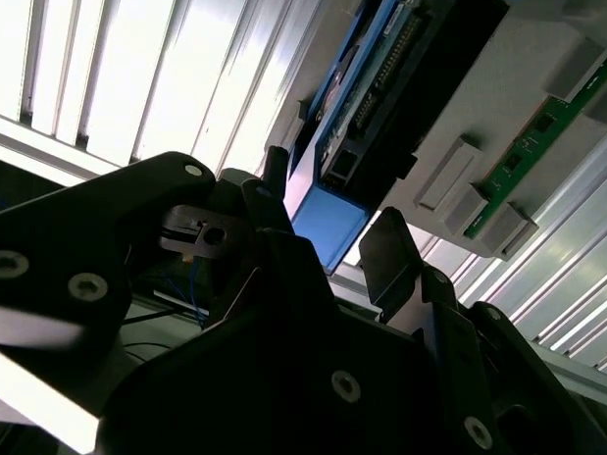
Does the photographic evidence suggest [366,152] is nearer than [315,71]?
Yes

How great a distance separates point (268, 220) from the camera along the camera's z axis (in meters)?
0.10

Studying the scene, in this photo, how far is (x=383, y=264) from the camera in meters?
0.14

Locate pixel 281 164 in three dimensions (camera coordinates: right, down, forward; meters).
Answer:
(-0.008, -0.022, 0.137)

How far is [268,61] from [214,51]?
3.5cm

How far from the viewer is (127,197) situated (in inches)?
3.37

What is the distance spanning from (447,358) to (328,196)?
0.06 meters

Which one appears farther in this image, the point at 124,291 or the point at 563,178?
the point at 563,178

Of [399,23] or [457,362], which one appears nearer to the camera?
[457,362]

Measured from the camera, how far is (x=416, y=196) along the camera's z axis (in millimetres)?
285

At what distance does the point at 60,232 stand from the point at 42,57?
0.25m

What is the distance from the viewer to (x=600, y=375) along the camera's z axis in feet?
1.29

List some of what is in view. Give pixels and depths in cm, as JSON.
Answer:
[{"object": "disk", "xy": [327, 227], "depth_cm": 13.1}]

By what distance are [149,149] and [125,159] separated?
0.02m

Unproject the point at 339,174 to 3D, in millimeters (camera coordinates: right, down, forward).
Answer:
(12, -17, 124)

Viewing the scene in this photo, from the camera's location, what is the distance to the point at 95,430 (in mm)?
58

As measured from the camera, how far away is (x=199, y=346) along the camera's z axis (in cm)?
6.7

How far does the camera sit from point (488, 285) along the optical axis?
339 millimetres
